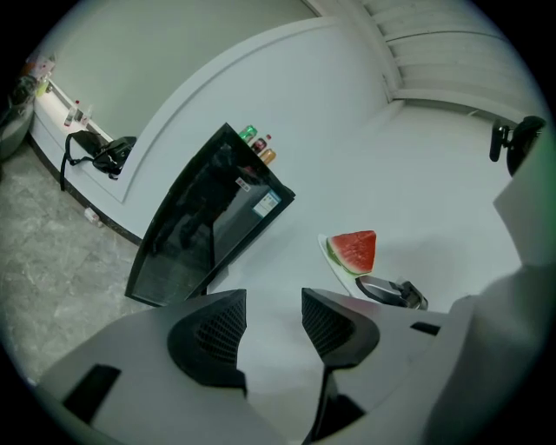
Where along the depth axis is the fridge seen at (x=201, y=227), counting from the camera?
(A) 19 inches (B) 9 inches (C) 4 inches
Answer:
(A) 19 inches
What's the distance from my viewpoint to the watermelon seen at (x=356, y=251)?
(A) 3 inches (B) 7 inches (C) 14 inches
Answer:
(B) 7 inches
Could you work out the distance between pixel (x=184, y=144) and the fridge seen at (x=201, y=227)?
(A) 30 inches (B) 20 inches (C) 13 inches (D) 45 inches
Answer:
(B) 20 inches
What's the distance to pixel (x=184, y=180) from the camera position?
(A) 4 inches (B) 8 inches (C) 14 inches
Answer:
(C) 14 inches
